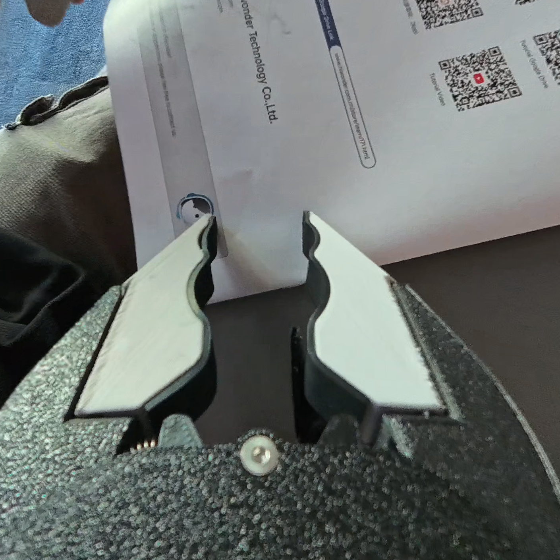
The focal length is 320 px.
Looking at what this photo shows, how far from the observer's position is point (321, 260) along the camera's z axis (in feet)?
0.343

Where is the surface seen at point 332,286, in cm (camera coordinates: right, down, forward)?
(1.5, 0.1, 9.4)

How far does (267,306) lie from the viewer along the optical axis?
15.0cm

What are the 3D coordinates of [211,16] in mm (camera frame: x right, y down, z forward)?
(-37, -144, 160)

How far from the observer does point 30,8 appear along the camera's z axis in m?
0.193

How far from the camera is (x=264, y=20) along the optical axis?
158 millimetres

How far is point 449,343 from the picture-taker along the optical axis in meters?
0.079

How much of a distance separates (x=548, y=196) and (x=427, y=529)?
16.2 centimetres

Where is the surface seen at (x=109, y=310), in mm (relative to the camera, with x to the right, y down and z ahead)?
(-45, 8, 83)

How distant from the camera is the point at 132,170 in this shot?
0.157m

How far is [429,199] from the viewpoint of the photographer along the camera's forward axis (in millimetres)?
151

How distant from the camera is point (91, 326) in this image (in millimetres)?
79

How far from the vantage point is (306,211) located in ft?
0.450

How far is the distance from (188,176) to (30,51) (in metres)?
1.230

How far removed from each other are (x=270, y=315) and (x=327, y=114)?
10.3 centimetres

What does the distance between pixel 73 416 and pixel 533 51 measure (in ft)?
0.773
